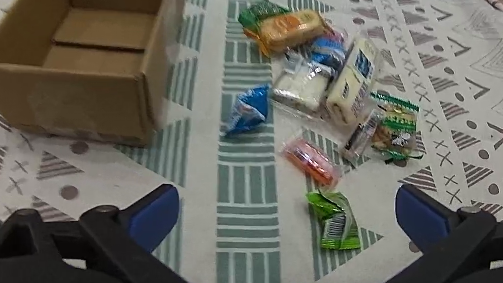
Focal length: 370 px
- the bright green snack packet @ column 330, row 207 width across: 27 millimetres
